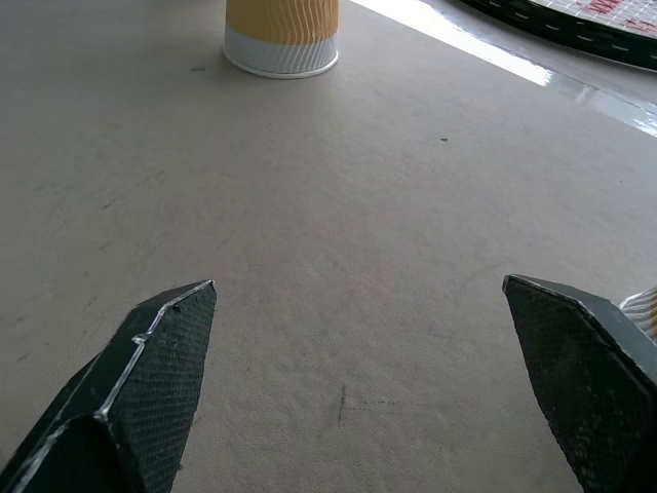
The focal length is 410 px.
Length of the straight line joining the spot at (361, 25) and the spot at (634, 96) (millimeters)? Answer: Estimated: 201 mm.
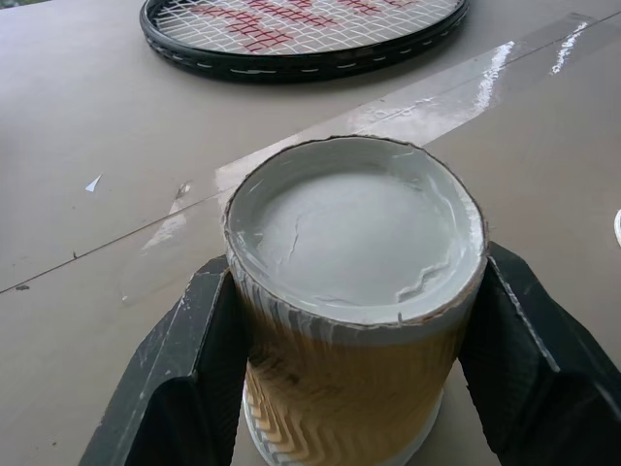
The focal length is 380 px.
Length of the straight line joining the spot at (431, 162) and the spot at (444, 229) (millimeters)? Answer: Estimated: 17 mm.
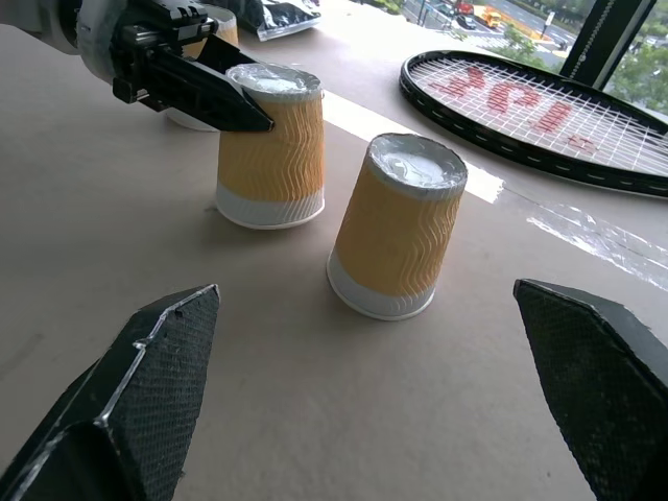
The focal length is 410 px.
Length of the straight line joining the spot at (546, 241) and the spot at (34, 334) (millimeters)? Answer: Estimated: 333 mm.
